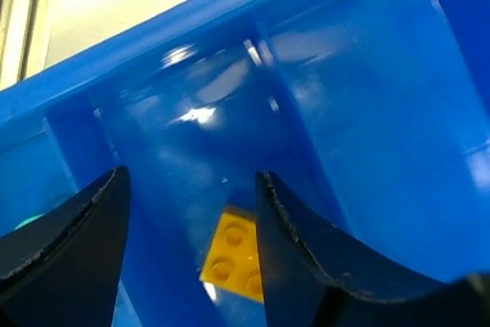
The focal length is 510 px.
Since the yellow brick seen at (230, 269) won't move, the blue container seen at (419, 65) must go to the left in the image to meet it.
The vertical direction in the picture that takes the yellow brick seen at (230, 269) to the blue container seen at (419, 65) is up.
